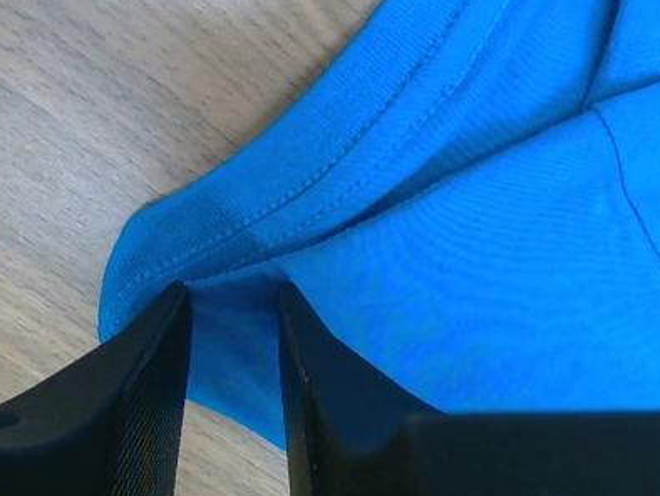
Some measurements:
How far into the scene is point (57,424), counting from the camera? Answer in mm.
Roughly 71 mm.
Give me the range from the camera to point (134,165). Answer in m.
About 0.141 m from the camera.
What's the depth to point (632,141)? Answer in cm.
About 14.8 cm.
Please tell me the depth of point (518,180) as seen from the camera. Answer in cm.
14.9 cm, roughly.
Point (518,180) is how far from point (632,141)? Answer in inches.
Looks like 1.0 in.
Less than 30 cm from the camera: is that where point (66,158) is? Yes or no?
yes
